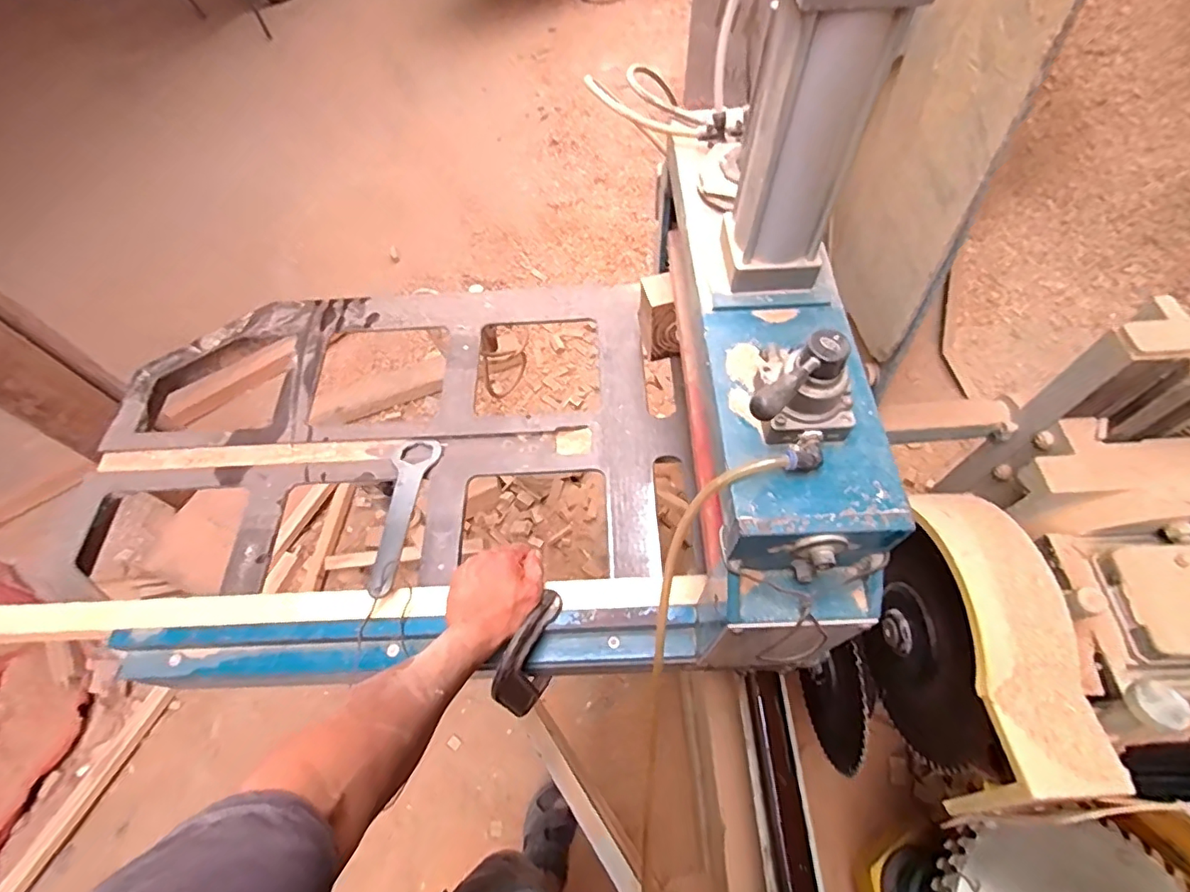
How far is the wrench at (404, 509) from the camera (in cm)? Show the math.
Opposite edges: (428, 440), (370, 595)
Actual span across the line of sight ≈ 21.0 cm
Apparent span = √((428 - 370)² + (595 - 440)²) = 165 px
Focal length ≈ 550 px
Distance = focal length · actual span / apparent span = 550 · 21.0 / 165 = 70.0 cm
